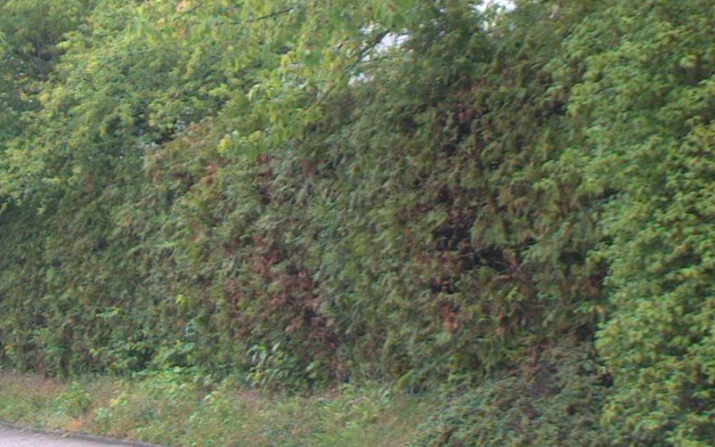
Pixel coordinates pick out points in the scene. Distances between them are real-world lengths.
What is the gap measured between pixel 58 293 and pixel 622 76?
38.6 feet

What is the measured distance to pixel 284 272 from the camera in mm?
12608

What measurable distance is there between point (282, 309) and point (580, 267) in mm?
4048

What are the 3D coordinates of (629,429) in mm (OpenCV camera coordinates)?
(1523, 1113, 8319)

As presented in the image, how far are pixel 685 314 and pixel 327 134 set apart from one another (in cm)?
506

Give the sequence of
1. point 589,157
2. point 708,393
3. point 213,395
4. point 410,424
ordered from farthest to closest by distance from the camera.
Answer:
point 213,395, point 410,424, point 589,157, point 708,393

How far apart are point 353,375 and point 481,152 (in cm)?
325

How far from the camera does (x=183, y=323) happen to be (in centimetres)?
1529

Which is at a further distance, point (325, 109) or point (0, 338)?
point (0, 338)

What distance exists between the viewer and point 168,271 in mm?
15399

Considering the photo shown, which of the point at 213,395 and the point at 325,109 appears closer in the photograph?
the point at 325,109

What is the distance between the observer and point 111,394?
54.3 feet

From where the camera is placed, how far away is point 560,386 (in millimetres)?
9169

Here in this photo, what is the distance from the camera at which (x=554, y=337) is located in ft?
31.3

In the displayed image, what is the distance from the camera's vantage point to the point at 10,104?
1972cm

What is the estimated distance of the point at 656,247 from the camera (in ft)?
25.2

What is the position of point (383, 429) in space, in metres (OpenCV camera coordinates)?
(0.20, 1.50, 11.07)

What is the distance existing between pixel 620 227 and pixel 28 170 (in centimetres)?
980

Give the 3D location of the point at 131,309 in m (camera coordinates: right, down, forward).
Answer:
(-2.61, 0.94, 16.49)

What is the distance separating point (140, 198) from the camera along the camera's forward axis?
53.8ft

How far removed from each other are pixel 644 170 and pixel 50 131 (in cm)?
1246

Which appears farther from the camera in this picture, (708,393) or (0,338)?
(0,338)

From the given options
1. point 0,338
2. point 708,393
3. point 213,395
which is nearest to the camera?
point 708,393
